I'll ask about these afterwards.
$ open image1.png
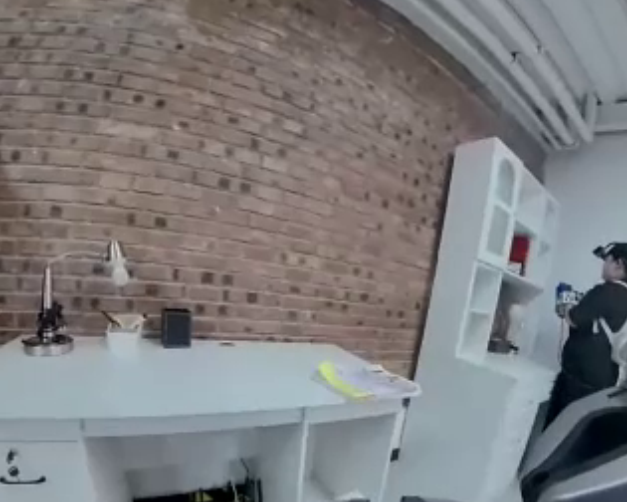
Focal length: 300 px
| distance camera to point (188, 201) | 3.7 feet |
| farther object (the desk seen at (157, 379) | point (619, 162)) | point (619, 162) |
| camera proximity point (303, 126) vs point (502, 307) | point (303, 126) |
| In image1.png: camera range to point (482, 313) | 4.9 feet |
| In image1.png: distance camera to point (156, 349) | 3.0 feet |
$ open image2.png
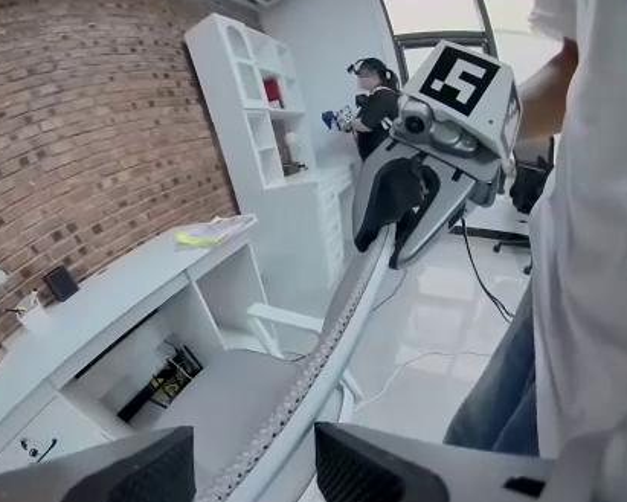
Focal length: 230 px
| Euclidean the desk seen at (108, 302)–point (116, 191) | 2.3 feet |
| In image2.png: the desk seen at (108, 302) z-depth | 1.6 feet |
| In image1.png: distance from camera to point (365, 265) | 4.8 feet |
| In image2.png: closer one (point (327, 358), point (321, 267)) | point (327, 358) |
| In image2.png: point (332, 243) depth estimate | 5.5 feet |
